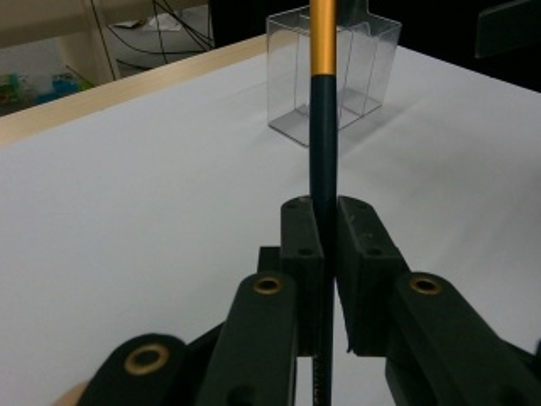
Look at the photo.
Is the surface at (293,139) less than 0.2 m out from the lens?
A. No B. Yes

A

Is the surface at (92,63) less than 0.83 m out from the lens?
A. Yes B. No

B

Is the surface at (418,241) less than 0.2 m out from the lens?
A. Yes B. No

B

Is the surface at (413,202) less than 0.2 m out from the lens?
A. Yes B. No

B

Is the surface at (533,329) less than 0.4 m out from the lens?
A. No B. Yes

B

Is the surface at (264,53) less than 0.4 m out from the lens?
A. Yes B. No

B

